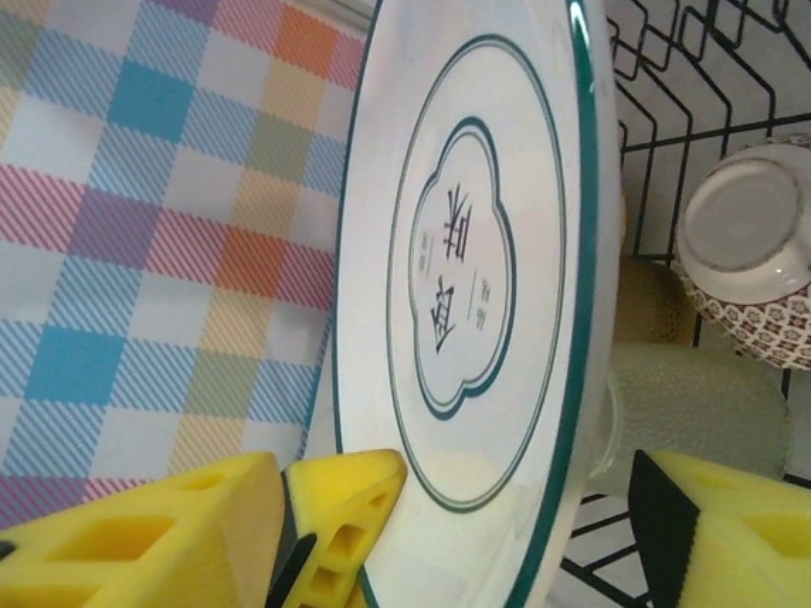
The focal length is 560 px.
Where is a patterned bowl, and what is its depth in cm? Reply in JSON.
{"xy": [791, 233], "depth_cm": 22.3}
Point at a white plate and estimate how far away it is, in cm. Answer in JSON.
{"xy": [477, 254], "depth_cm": 14.7}
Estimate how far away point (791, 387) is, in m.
0.286
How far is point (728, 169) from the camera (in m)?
0.253
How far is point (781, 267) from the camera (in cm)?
22.7
